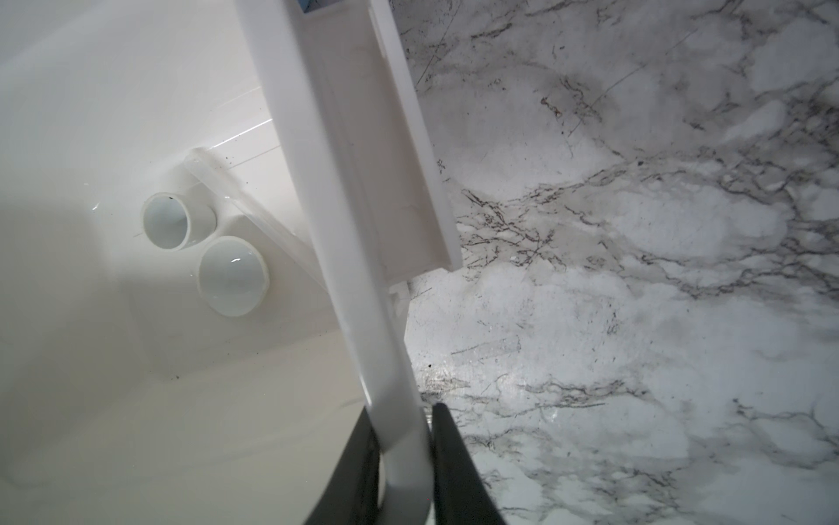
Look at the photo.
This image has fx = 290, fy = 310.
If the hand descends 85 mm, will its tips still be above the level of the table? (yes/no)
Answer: Yes
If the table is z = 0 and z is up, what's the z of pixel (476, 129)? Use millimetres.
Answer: 0 mm
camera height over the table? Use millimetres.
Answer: 245 mm
